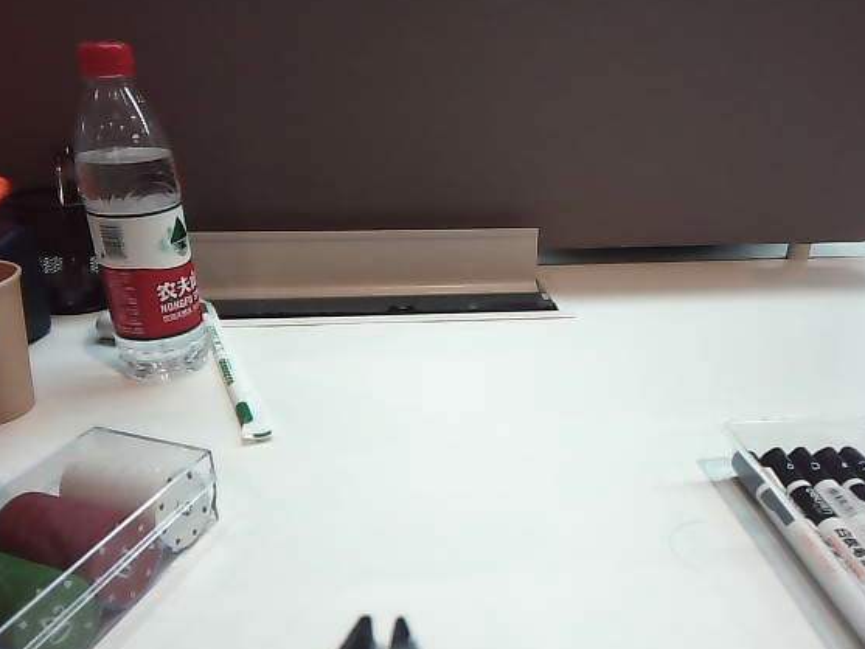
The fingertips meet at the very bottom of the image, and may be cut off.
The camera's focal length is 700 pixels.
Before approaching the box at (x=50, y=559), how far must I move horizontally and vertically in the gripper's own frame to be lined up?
Shift 16.5 cm to the left and 14.4 cm down.

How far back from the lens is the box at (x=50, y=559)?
About 30.8 cm.

